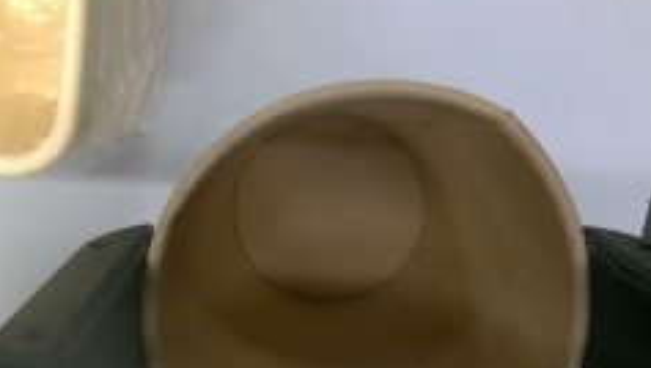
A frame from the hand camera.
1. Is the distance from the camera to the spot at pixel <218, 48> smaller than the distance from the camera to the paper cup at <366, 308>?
No
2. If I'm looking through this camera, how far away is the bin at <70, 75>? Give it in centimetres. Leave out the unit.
21.6
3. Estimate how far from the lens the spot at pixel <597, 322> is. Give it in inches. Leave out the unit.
3.5
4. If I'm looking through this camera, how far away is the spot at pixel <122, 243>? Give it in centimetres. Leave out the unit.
8.8
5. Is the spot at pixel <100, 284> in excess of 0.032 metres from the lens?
Yes
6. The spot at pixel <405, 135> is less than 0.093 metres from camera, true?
No
